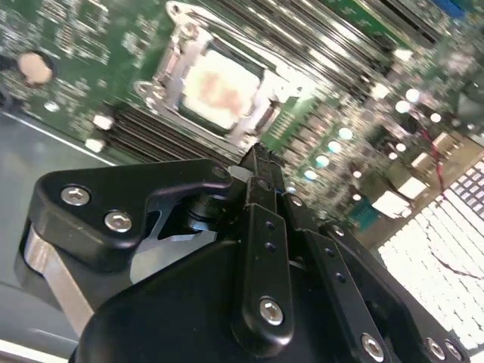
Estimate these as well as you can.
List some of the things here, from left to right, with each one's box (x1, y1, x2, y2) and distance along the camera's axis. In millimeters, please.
- green motherboard: [0, 0, 484, 228], 205 mm
- perforated metal grille: [379, 162, 484, 355], 188 mm
- thin red wire: [422, 129, 445, 198], 212 mm

